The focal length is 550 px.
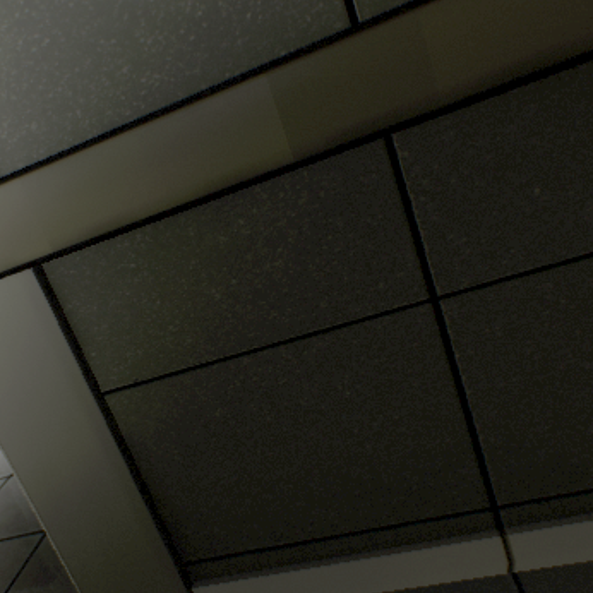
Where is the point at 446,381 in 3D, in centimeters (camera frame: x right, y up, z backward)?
(29, -17, -113)

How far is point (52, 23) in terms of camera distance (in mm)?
956

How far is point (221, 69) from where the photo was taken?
972 millimetres

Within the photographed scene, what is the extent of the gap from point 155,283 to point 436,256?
549 mm

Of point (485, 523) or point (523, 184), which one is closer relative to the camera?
point (523, 184)

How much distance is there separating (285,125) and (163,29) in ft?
0.92

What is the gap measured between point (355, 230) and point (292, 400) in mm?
380

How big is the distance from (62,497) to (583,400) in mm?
1144

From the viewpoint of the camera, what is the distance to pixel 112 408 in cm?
119

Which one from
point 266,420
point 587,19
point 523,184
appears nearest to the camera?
point 587,19

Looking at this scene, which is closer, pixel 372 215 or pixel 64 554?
pixel 372 215

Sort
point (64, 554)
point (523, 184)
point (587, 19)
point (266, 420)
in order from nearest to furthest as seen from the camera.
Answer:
point (587, 19), point (523, 184), point (266, 420), point (64, 554)

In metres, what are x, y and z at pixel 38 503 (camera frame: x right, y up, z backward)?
(-0.63, -0.50, -1.25)

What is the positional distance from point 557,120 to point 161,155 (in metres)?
0.67

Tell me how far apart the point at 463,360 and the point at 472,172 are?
0.36 metres

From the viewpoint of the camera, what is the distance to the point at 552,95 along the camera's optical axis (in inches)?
38.2

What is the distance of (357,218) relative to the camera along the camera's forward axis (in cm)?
104

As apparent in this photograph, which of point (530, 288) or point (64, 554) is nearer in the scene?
point (530, 288)

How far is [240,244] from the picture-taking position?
1066mm

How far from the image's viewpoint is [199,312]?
1113 millimetres

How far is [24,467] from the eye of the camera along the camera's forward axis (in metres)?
1.22

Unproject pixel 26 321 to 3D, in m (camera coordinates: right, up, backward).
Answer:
(-0.58, -0.05, -1.10)

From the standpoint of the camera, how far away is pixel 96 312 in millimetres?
1124
